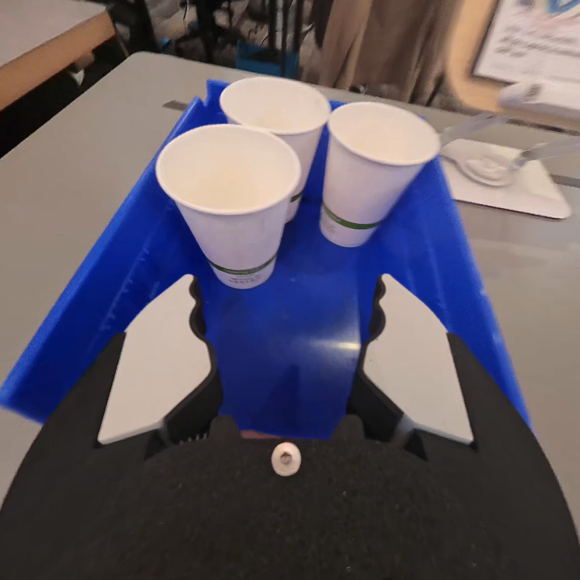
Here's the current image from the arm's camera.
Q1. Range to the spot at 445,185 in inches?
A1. around 7.3 in

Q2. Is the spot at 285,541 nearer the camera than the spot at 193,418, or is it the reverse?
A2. the spot at 285,541

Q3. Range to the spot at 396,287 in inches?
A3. around 4.3 in

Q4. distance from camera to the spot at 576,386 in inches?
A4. around 8.8 in

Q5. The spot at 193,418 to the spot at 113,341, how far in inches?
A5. around 1.6 in

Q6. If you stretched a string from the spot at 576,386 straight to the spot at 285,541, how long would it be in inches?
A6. around 12.9 in

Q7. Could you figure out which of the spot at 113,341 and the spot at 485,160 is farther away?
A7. the spot at 485,160

